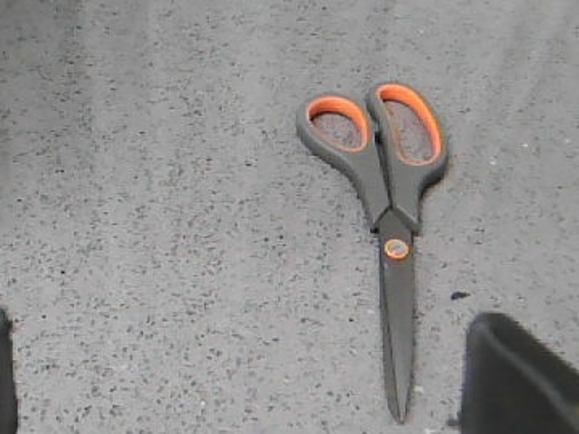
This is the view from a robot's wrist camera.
Gripper needs to go left or right to reach the scissors @ (390, 179)?
Options: right | left
right
Can you tell how far the scissors @ (390, 179) is from the camera?
Options: 8.4 in | 15.1 in | 4.6 in
15.1 in
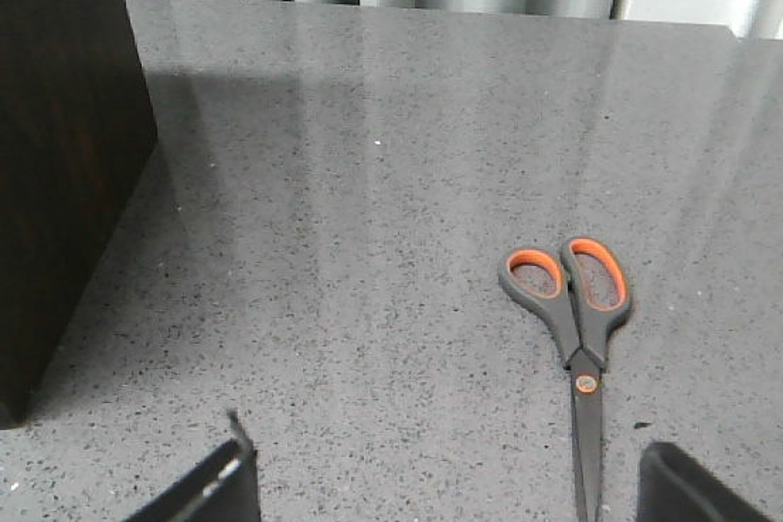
Gripper needs to go left or right to reach the scissors @ (581, 321)?
Options: left | right
right
Can you tell how far the scissors @ (581, 321) is from the camera?
Options: 2.4 in | 8.1 in | 15.1 in | 4.4 in
15.1 in
